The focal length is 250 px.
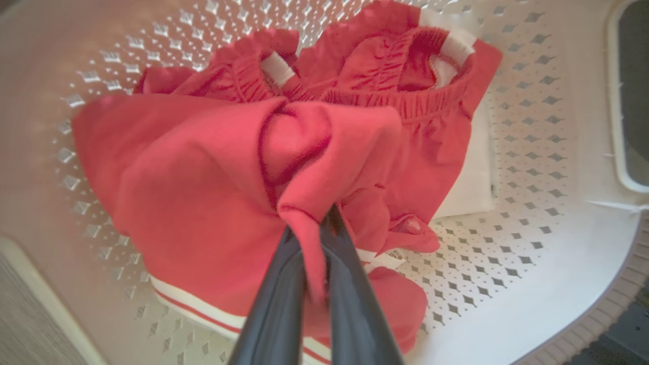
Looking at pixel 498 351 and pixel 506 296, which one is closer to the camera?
pixel 498 351

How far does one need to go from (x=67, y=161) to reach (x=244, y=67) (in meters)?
0.092

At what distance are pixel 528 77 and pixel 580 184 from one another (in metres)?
0.074

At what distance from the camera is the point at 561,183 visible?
0.156 m

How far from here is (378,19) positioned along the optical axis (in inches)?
5.85

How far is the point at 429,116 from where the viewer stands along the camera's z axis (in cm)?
16.0

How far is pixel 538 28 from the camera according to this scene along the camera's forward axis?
0.132 metres

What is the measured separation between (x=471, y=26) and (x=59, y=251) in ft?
0.815

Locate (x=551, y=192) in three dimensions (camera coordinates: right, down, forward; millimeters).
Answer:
(156, 12, 163)

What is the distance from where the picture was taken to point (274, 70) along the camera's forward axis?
142 millimetres

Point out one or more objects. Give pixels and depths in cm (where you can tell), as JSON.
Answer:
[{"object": "clothing", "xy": [193, 173]}, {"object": "basket", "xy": [547, 264], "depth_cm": 16.0}]

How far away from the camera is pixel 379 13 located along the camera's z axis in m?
0.147

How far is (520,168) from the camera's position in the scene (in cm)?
17.9

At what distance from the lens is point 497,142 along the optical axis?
0.189 m

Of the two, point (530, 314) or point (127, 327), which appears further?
point (530, 314)

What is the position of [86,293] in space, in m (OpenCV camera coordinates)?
(-0.108, 0.054, 0.109)

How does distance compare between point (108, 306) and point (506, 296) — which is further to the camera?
point (506, 296)

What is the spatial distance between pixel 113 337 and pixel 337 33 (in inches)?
7.91
